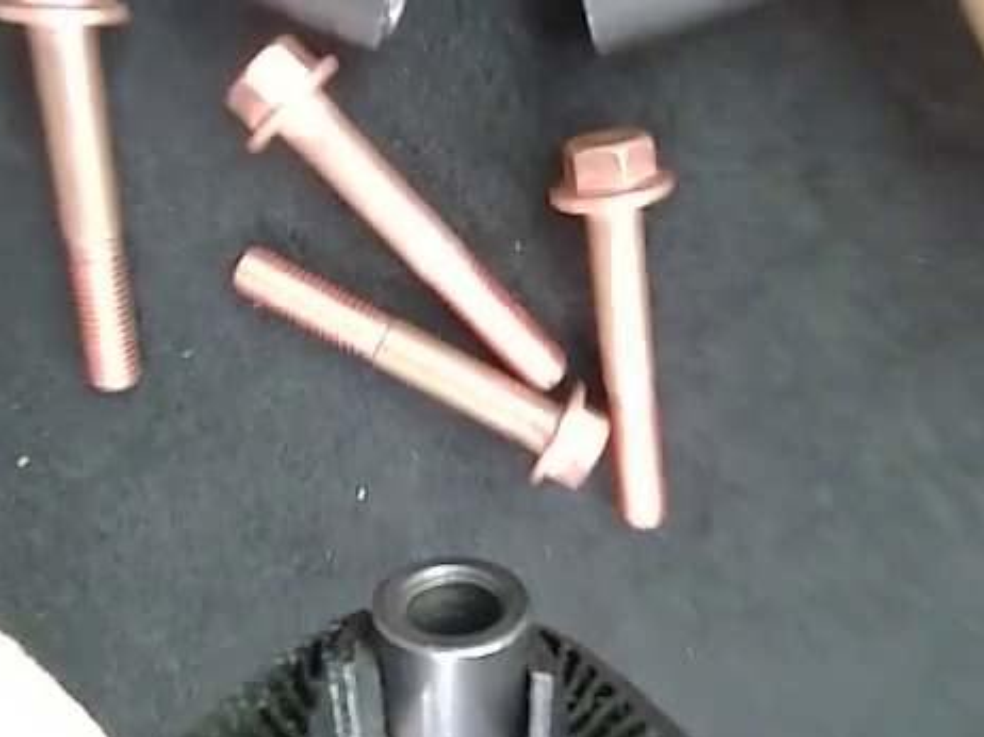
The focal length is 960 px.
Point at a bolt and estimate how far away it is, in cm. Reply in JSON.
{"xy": [567, 437], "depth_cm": 19.5}
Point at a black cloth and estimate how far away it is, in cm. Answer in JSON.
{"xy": [889, 606], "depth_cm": 22.0}
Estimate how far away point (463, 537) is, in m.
0.21
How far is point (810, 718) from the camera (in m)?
0.23
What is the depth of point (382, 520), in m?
0.21
